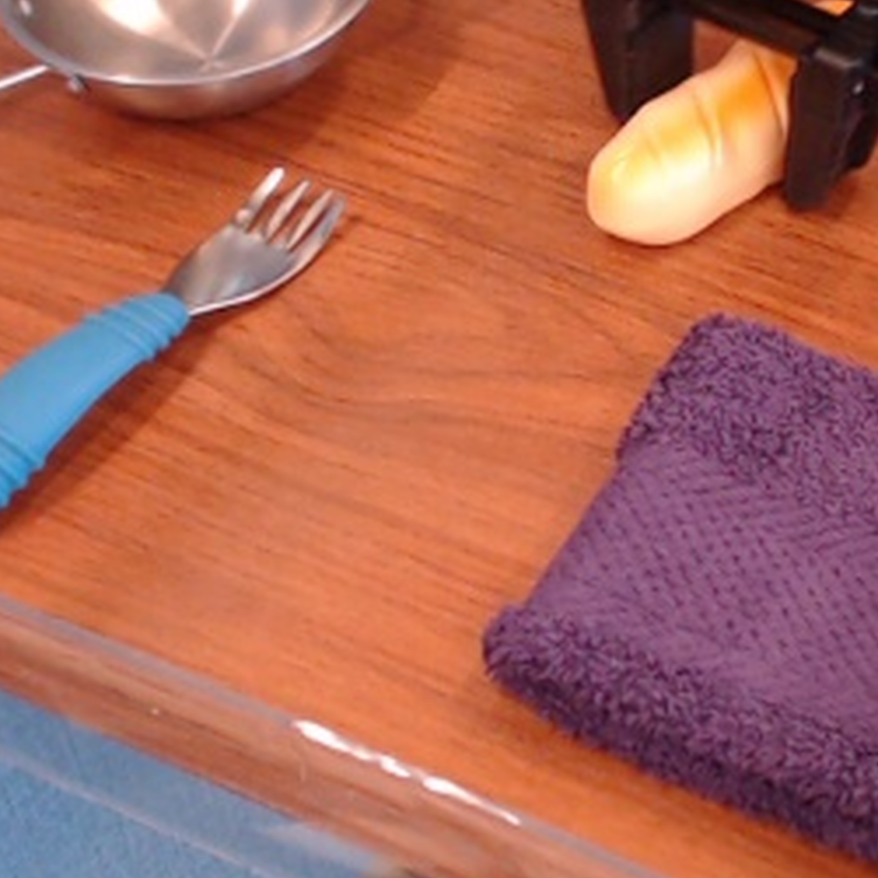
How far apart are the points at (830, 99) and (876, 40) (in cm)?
1.7
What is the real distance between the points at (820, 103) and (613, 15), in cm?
6.1
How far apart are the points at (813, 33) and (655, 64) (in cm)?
6.1
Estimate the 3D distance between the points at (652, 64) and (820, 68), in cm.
7.0
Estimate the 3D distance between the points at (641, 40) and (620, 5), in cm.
1.7
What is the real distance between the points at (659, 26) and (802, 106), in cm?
5.8
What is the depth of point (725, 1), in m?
0.50
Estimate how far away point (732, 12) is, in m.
0.50
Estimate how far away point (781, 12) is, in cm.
49.4
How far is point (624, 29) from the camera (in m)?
0.52
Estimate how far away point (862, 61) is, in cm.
47.7
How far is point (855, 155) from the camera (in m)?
0.52
